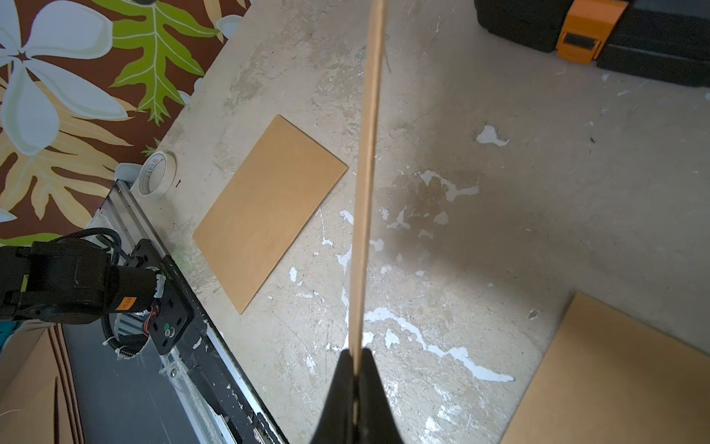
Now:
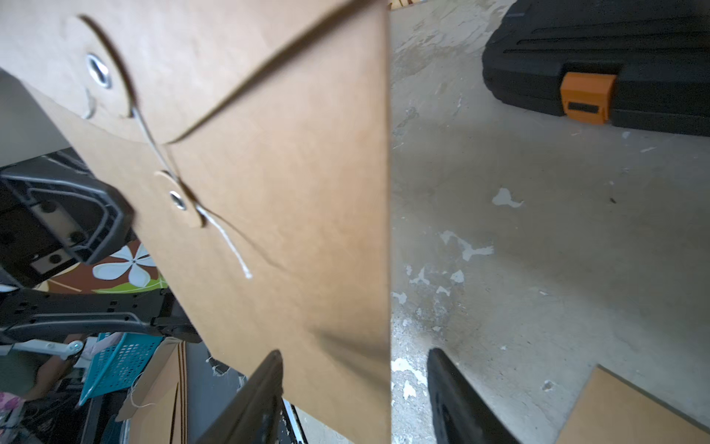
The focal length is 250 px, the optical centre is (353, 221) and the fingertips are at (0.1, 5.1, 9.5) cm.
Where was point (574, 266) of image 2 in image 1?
[557, 203]
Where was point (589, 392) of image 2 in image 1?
[570, 315]
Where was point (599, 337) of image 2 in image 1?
[578, 266]
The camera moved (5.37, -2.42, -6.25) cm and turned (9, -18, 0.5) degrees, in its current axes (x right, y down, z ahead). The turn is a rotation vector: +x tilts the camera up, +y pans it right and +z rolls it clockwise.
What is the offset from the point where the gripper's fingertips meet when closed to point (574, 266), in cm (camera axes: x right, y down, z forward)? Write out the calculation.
In image 1: (557, 203)
Lens distortion: small
Corrected for the turn = (557, 203) rotated by (-9, 18, -0.5) degrees = (741, 240)
Parallax in x = 741 - 574 = 167 px
Pixels from centre = 741 - 353 = 388 px
Depth = (focal length * move right - pixels from centre * move ahead) / parallax = (250 * 5.37 - 388 * (-6.25)) / 167 = (1342.5 - (-2425)) / 167 = 3767.5 / 167 = 22.6 cm
Right of the camera ≈ 20.1 cm
Down from the camera ≈ 3.9 cm
Offset = (right, down, depth) - fingertips = (20.1, 3.9, 22.6) - (0.1, 5.1, 9.5) = (20.0, -1.2, 13.1) cm
Between the fingers? no
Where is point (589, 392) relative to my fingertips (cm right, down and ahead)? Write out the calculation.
In image 1: (570, 315)
Lens distortion: small
Corrected for the turn = (570, 315) rotated by (-9, 18, -0.5) degrees = (812, 423)
Parallax in x = 812 - 589 = 223 px
Pixels from centre = 812 - 353 = 459 px
Depth = (focal length * move right - pixels from centre * move ahead) / parallax = (250 * 5.37 - 459 * (-6.25)) / 223 = (1342.5 - (-2868.75)) / 223 = 4211.25 / 223 = 18.9 cm
Right of the camera ≈ 18.0 cm
Down from the camera ≈ 12.2 cm
Offset = (right, down, depth) - fingertips = (18.0, 12.2, 18.9) - (0.1, 5.1, 9.5) = (17.9, 7.1, 9.4) cm
Between the fingers? no
